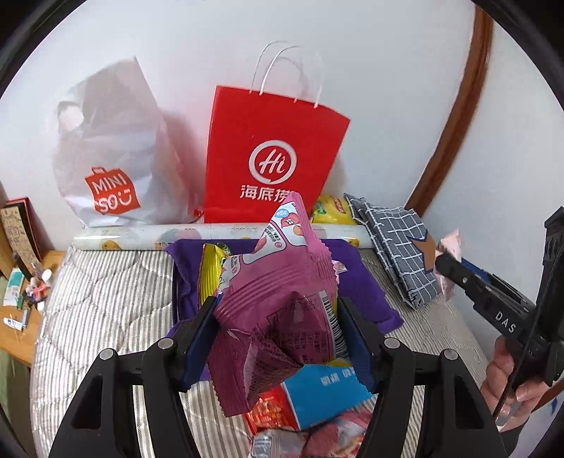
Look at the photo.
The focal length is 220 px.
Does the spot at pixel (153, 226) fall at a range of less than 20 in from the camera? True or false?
true

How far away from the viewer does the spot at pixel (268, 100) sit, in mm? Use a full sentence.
From the viewpoint of this photo, the spot at pixel (268, 100) is 280 mm away.

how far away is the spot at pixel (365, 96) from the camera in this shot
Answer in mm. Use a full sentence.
From the lens, the spot at pixel (365, 96) is about 389 mm away.

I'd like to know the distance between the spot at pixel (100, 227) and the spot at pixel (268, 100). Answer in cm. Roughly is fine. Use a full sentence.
The estimated distance from the spot at pixel (268, 100) to the spot at pixel (100, 227) is 35 cm.

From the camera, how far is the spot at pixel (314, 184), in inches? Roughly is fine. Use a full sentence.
Along the camera's viewing axis, the spot at pixel (314, 184) is 16 in out.

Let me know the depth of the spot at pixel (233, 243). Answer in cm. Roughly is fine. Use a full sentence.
In camera coordinates, the spot at pixel (233, 243) has a depth of 36 cm.

